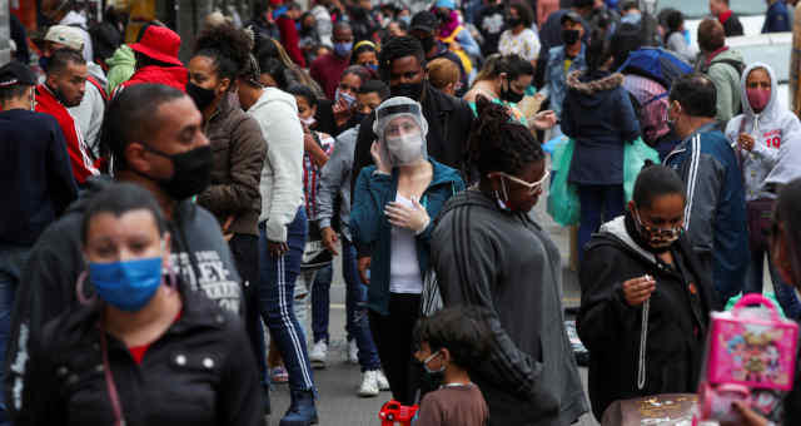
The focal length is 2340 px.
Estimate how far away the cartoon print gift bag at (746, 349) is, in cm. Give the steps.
Edges: (763, 295), (763, 415)
Physical span: about 28.1 cm
Span in the image = 415 - 295 = 120 px
Distance = focal length * physical span / span in the image = 2340 * 28.1 / 120 = 548.0 cm
